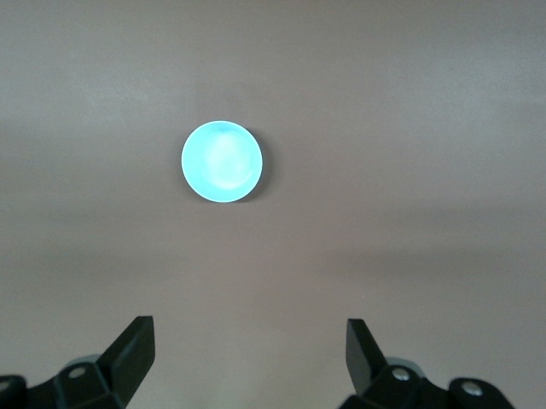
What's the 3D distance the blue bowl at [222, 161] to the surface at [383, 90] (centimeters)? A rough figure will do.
Approximately 27cm
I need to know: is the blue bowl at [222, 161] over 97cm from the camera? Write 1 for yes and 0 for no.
0
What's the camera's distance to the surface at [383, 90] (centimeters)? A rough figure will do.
Approximately 50cm
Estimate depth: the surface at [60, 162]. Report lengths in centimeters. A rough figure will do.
Approximately 54cm
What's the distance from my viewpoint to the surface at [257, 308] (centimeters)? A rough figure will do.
Approximately 58cm
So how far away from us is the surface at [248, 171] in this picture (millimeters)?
Approximately 523mm
